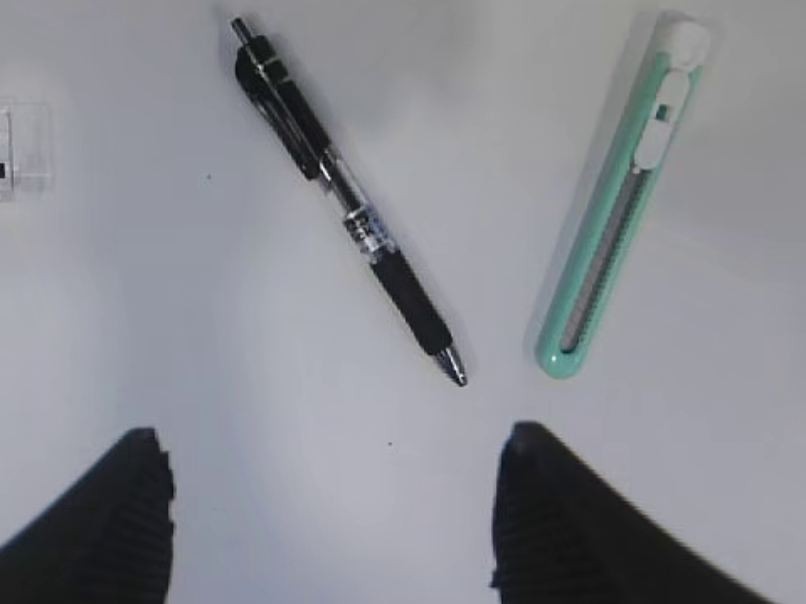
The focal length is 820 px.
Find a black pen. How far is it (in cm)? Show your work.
Position in the image: (342, 199)
Edge pixels: (229, 21), (457, 386)
Apparent span = √((457 - 229)² + (386 - 21)²) = 430 px
Actual span ≈ 14.7 cm
Depth = focal length × actual span / apparent span = 820 × 14.7 / 430 = 28.0 cm
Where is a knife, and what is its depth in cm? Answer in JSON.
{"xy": [620, 226], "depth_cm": 28.5}
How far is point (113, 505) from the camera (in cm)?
9.2
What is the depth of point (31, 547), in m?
0.085
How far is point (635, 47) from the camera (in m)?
0.285
